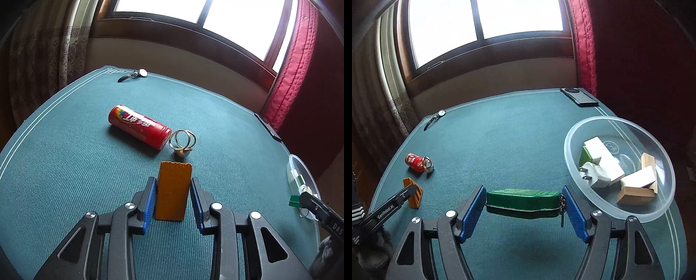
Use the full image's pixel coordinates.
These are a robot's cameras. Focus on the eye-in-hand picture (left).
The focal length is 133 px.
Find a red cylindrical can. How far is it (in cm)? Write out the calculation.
Position in the image: (140, 127)
Edges: (133, 136), (144, 115)
Size in the image = √((144 − 133)² + (136 − 115)²) = 24 px
Physical size ≈ 3.1 cm
Depth = focal length × physical size / size in the image = 133 × 3.1 / 24 = 17.2 cm
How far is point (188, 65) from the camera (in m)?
0.548
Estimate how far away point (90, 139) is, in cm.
15.6
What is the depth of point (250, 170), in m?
0.208
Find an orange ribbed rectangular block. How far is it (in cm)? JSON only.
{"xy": [173, 189], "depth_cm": 11.2}
